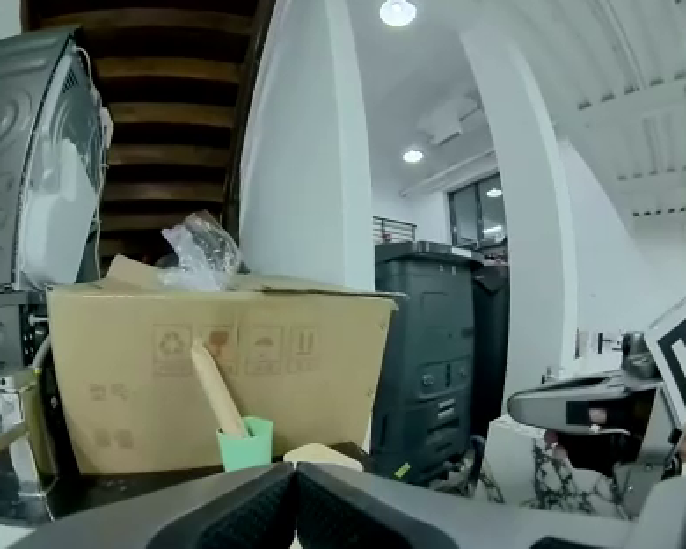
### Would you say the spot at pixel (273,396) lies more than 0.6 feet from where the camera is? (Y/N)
Y

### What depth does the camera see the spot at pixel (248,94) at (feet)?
4.8

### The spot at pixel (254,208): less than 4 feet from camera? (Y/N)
N

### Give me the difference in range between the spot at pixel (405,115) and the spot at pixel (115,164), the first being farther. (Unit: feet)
10.7

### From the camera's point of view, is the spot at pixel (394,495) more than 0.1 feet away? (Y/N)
Y

